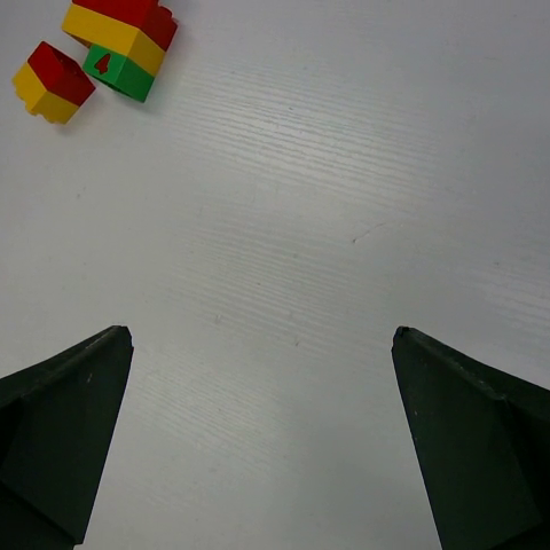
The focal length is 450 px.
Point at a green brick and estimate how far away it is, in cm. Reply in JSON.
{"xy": [107, 65], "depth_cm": 28.7}
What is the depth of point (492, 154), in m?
0.23
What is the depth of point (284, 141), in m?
0.28
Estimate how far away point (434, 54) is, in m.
0.25
